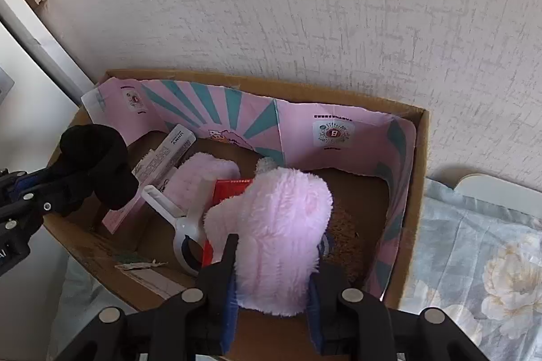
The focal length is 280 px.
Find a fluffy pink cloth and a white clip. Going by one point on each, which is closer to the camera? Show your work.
Fluffy pink cloth: pixel (279, 226), depth: about 10.4 cm
White clip: pixel (180, 222), depth: about 20.3 cm
Depths: 10.4 < 20.3
Answer: fluffy pink cloth
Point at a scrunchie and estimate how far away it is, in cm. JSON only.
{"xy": [100, 168], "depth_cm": 17.8}
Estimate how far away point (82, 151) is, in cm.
17.5
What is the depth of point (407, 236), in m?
0.115
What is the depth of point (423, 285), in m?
0.182
